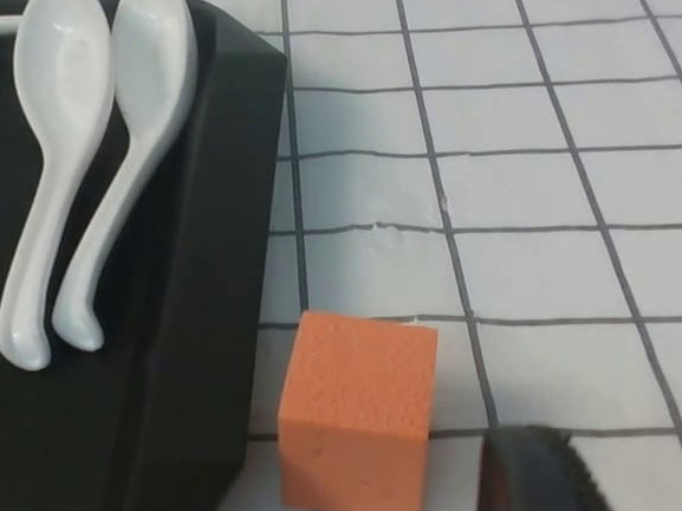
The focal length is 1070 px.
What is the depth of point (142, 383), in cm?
30.1
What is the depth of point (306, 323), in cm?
27.3
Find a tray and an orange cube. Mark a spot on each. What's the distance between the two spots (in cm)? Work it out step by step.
Tray: pixel (201, 277), depth ≈ 30.3 cm
Orange cube: pixel (356, 413), depth ≈ 25.0 cm
Gap in the image plane ≈ 4.8 cm
Depth gap = 30.3 − 25.0 = 5.3 cm
Straight-line distance = √(gap in the image plane² + depth gap²) = √(4.8² + 5.3²) = 7.2 cm
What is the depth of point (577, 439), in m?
0.290
